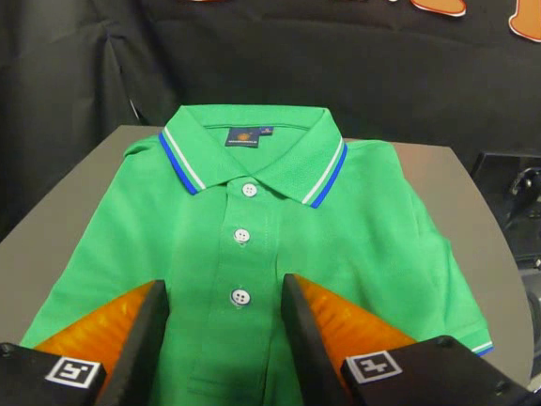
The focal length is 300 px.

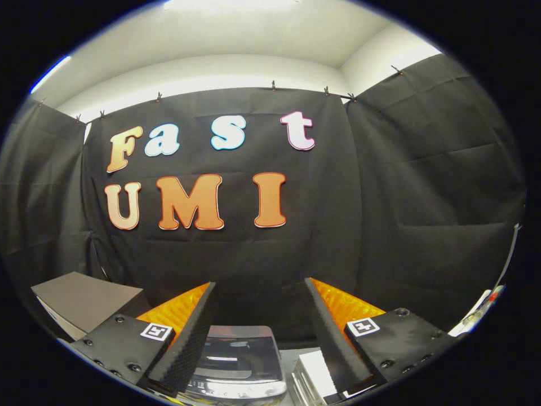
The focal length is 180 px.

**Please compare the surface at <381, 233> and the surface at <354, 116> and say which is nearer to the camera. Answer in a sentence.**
Between the surface at <381, 233> and the surface at <354, 116>, the lens is nearest to the surface at <381, 233>.

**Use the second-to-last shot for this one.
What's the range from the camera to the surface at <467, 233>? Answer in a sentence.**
The estimated depth of the surface at <467, 233> from the camera is 220 mm.

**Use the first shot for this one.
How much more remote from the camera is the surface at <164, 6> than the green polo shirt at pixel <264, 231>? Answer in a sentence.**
The depth offset of the surface at <164, 6> relative to the green polo shirt at pixel <264, 231> is 412 mm.

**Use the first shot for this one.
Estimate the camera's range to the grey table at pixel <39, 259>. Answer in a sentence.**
The image puts the grey table at pixel <39, 259> at a depth of 176 mm.

